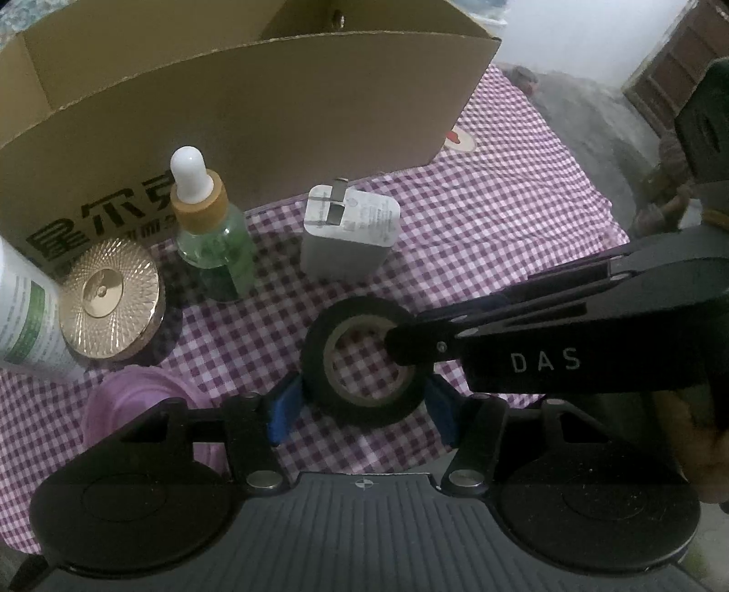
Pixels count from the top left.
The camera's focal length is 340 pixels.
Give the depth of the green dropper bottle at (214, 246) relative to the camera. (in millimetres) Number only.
117
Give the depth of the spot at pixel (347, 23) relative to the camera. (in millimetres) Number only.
223
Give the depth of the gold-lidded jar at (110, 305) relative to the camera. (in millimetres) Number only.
113
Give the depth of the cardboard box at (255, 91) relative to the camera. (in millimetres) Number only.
110
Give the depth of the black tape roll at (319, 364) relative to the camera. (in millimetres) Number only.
155
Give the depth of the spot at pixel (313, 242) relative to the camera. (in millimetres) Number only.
146
